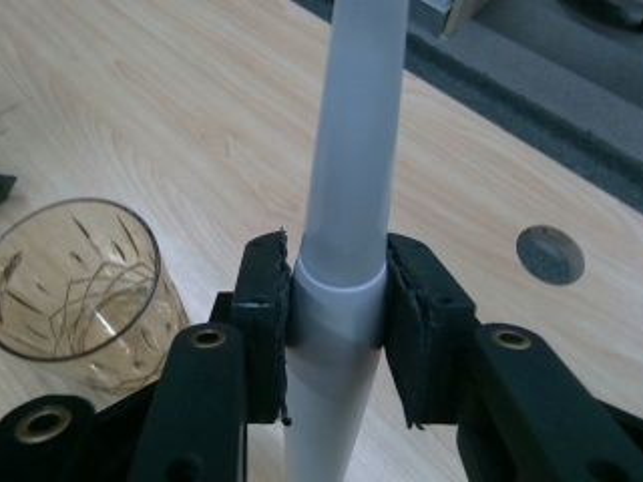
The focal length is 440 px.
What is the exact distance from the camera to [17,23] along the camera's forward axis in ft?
1.311

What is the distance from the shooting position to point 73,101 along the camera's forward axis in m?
0.359

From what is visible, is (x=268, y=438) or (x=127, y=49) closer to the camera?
(x=268, y=438)

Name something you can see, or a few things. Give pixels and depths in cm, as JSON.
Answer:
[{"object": "mug", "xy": [69, 292], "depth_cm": 23.8}, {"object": "grey round plug", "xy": [551, 256], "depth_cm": 34.1}, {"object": "rod", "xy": [356, 149], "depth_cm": 7.6}]

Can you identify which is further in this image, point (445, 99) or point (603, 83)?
point (603, 83)

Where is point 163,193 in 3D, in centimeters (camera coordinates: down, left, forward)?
(-3.6, 11.9, 32.3)

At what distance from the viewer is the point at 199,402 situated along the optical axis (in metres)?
0.056

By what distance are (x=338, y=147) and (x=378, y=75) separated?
13 millimetres

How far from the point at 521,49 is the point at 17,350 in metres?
1.555

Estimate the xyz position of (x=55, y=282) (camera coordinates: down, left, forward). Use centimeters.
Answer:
(2.2, 14.3, 22.4)

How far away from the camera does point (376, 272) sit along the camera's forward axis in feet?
0.290

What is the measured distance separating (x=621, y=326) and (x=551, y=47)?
137.0 centimetres

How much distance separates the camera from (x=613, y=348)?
0.299 m

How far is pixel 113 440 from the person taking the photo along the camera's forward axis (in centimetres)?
6.1

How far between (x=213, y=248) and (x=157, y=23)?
0.259 m

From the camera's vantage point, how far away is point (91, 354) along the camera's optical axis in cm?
16.4

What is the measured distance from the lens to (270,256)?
9.3cm

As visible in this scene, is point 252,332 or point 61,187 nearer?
point 252,332
